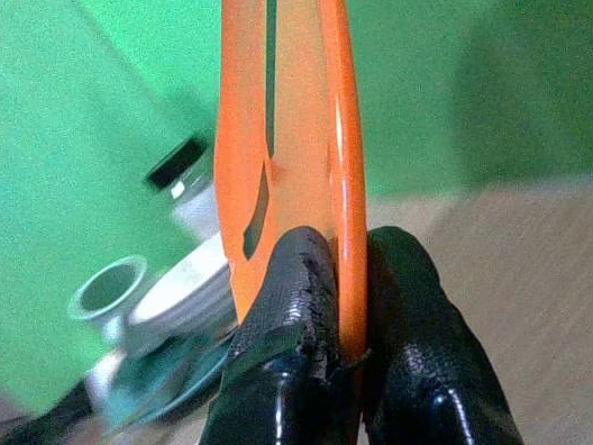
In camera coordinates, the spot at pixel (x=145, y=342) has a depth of 44.5 centimetres.
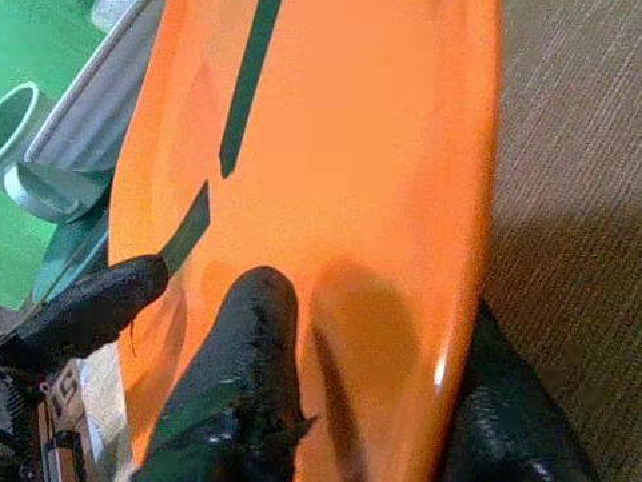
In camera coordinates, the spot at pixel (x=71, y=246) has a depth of 38.3 centimetres.
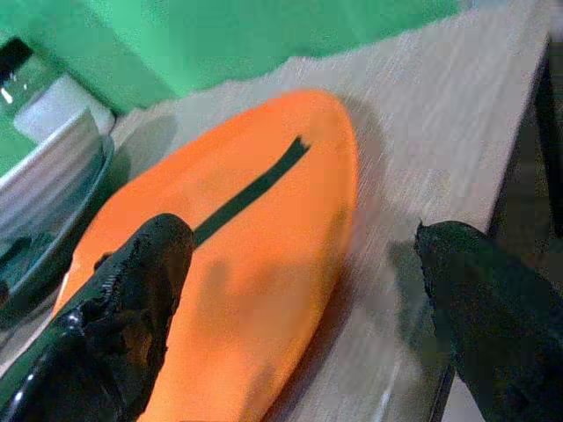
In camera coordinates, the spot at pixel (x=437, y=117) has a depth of 14.9 centimetres.
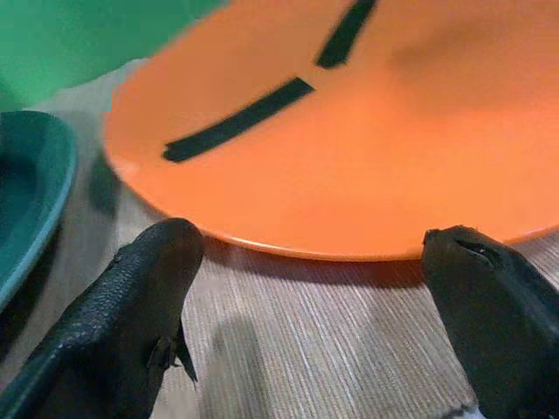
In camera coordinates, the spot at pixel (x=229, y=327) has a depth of 11.4 centimetres.
